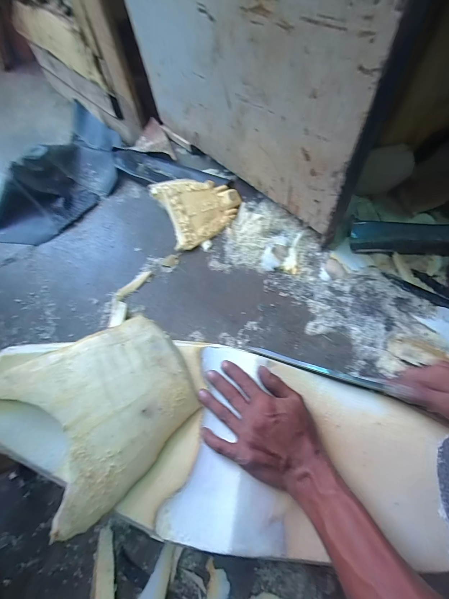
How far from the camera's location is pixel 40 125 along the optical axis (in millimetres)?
1137

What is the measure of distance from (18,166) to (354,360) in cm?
89.0

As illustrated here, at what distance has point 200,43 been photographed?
0.49 metres

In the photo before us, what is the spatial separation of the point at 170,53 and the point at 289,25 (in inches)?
13.13

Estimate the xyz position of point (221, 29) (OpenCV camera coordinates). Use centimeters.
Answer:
(-0.5, -43.1, 43.8)

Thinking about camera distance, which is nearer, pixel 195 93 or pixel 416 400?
pixel 416 400

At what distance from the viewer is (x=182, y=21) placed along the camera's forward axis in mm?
492

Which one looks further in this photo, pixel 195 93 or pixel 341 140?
pixel 195 93

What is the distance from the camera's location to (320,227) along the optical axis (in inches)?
22.22

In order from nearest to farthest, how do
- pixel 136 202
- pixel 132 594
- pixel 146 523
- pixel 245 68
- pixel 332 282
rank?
pixel 146 523, pixel 132 594, pixel 245 68, pixel 332 282, pixel 136 202

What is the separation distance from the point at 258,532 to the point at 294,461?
0.09m

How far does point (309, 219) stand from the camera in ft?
1.91

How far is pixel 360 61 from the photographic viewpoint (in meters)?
0.32

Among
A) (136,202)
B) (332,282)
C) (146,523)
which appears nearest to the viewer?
(146,523)

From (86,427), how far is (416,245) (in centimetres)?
69.8

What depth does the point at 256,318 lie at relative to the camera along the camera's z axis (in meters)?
0.56

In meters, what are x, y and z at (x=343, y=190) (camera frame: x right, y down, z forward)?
(0.203, -0.187, 0.469)

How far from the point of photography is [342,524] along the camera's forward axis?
10.18 inches

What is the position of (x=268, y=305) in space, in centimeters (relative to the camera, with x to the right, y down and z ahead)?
(9.2, 1.3, 57.5)

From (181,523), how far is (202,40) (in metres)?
0.74

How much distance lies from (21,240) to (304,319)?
0.70m

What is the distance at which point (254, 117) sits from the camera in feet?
1.66

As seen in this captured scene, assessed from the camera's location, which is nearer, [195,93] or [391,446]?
[391,446]
